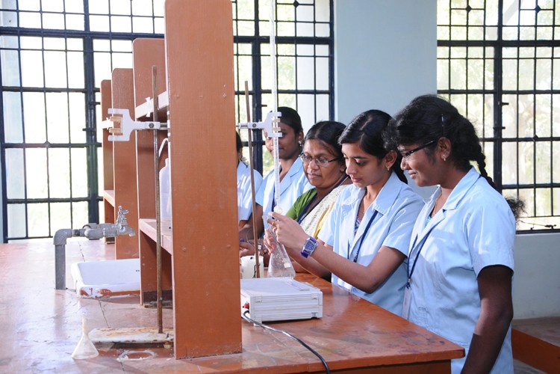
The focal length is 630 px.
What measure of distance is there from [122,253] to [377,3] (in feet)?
12.0

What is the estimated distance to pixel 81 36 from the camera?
4.98 meters

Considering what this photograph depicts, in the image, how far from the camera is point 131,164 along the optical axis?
2.37 meters

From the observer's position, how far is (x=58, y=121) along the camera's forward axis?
16.5 feet

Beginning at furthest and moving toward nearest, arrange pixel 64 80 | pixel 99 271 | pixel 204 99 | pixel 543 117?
pixel 543 117 > pixel 64 80 > pixel 99 271 > pixel 204 99

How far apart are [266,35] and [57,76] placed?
5.70 feet

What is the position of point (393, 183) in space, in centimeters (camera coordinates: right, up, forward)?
(39, 1, 215)

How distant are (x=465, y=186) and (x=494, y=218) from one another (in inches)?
5.7

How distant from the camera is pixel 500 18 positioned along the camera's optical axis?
5.77 metres

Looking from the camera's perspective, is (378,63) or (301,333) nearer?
(301,333)

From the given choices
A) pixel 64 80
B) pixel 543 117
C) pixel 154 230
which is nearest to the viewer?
pixel 154 230

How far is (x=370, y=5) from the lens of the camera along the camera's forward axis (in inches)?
210

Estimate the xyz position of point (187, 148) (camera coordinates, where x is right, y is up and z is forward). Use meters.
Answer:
(-0.19, 0.08, 1.29)

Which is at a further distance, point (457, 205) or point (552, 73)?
point (552, 73)

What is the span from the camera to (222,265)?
1320 mm

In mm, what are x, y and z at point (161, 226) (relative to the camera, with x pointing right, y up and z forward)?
(-290, -96, 1546)

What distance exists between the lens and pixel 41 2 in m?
4.88

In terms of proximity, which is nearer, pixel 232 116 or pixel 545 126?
pixel 232 116

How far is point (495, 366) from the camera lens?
1.71 metres

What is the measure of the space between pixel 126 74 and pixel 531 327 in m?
4.72

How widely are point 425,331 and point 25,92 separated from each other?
427 centimetres

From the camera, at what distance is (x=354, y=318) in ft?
5.39

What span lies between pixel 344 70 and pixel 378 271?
11.8ft
